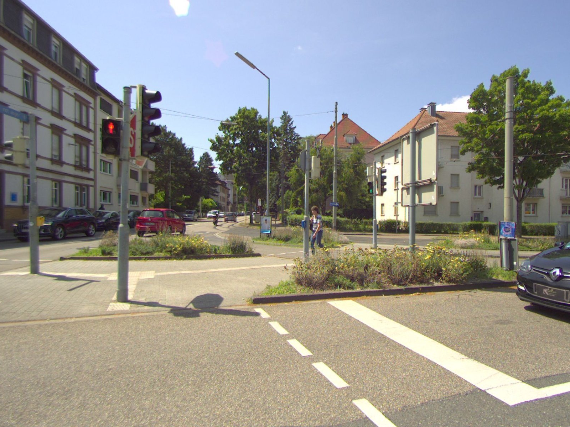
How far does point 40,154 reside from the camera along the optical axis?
965 inches

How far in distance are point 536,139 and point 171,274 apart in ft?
95.2

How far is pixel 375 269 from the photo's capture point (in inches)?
280

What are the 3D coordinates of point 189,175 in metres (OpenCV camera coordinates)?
(-15.20, -5.82, 56.83)

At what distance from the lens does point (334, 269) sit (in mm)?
7098

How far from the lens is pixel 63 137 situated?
89.8 feet

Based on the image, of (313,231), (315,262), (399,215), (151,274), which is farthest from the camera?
(399,215)

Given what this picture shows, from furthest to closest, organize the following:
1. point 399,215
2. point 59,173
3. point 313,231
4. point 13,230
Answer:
point 399,215
point 59,173
point 13,230
point 313,231

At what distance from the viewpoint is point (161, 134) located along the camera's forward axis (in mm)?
54159

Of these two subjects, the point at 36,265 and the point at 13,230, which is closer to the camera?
the point at 36,265

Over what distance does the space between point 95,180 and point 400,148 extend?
1215 inches

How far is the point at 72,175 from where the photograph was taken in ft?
93.6

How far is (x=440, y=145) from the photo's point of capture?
37.1m

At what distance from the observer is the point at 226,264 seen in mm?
9009

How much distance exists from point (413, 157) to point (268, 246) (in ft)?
24.2

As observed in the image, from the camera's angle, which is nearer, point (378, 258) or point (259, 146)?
point (378, 258)

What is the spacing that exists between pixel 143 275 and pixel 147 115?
11.0 ft

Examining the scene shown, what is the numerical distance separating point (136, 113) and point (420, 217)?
35.5 m

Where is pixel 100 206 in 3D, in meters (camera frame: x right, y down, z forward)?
(-16.38, -0.61, 31.83)

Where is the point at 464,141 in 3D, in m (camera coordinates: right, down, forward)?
(13.30, -5.15, 25.59)

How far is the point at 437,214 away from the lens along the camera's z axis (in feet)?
122

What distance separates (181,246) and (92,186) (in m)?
25.4

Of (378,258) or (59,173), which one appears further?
(59,173)
